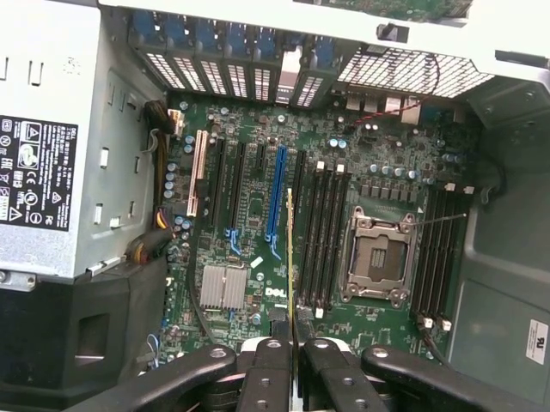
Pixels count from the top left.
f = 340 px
Q: Which is the closer of the two, the point at [219, 264] or the point at [374, 50]?
A: point at [374, 50]
Q: I'd like the distance from the camera to the point at [278, 112]. [inches] Just the number.
A: 13.7
Q: Length of the straight line joining the point at [316, 166] and the point at [43, 303], in inches? Just the number.
A: 9.9
Q: Identify whichever of the point at [511, 43] and the point at [316, 166] lies farther from the camera.
A: point at [316, 166]
Q: For the log: distance between the point at [219, 264] and the point at [495, 114], in inches? Just the number.
A: 11.4
Q: Looking at this photo, what's the depth of the point at [495, 114], in inches? Just the number.
A: 11.3
Q: At what distance from the camera does the point at [43, 303] appear, in inches? Just the number.
A: 8.0
Q: What's the 3D distance the point at [278, 112] to the point at [374, 50], in inches? Just the number.
A: 5.8
